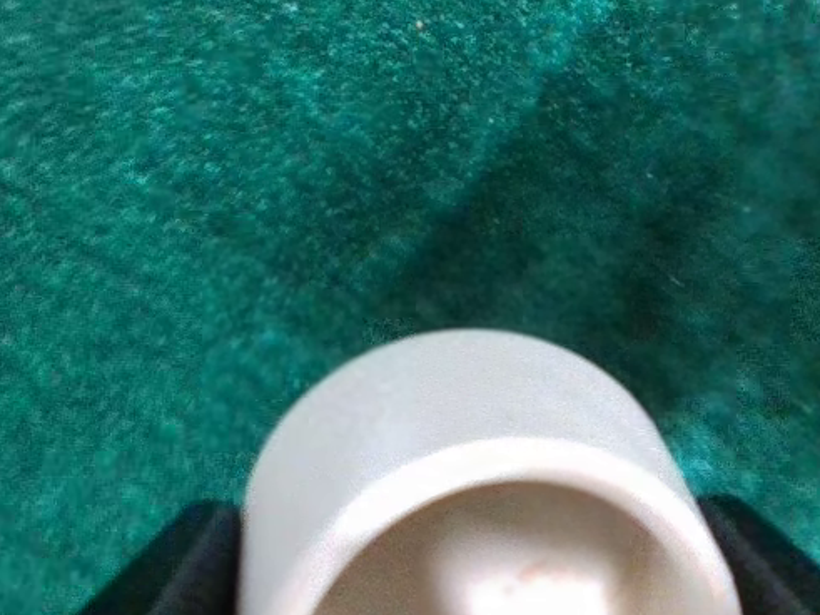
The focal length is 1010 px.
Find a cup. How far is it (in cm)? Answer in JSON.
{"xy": [476, 542], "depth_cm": 11.7}
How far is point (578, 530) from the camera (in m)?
0.12
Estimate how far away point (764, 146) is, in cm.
17.1
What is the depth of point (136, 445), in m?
0.19
